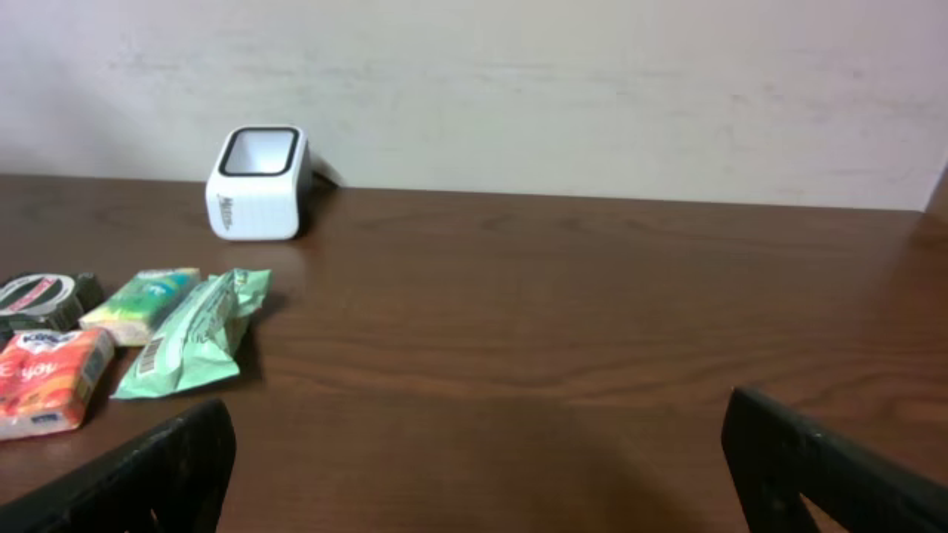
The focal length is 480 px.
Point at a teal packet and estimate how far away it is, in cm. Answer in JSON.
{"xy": [185, 357], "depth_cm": 29.8}
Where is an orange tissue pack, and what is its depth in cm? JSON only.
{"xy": [54, 361], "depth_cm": 29.6}
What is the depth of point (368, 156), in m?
0.600
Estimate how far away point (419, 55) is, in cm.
53.7
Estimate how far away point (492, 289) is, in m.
0.428
